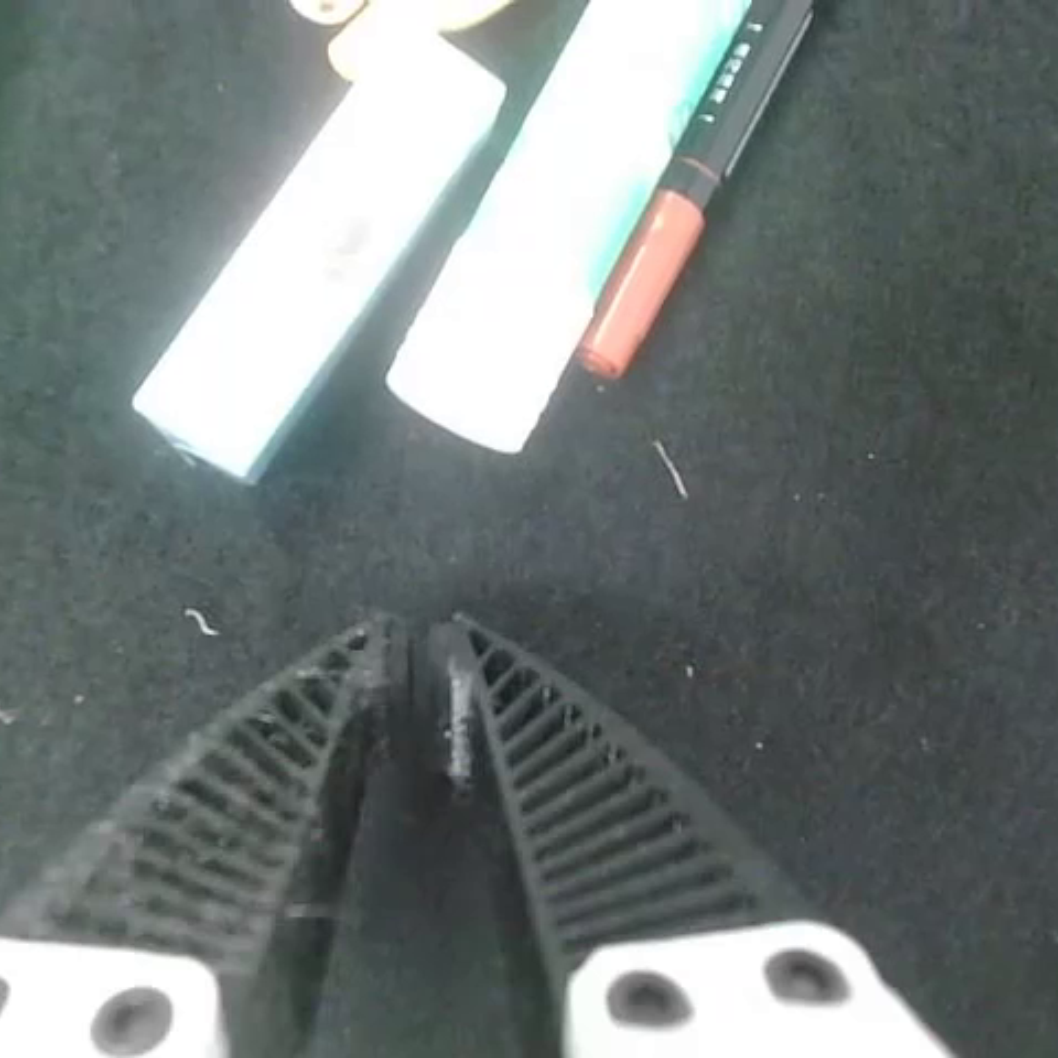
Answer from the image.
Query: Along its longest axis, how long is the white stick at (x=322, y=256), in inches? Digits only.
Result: 2.5
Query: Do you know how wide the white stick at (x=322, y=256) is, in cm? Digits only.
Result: 1.7
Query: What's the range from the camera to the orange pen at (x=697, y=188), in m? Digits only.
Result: 0.144
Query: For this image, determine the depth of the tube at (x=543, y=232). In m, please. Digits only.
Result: 0.131
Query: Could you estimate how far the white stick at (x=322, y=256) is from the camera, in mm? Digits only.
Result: 126
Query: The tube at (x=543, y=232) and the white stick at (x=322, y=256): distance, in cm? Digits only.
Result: 2.9
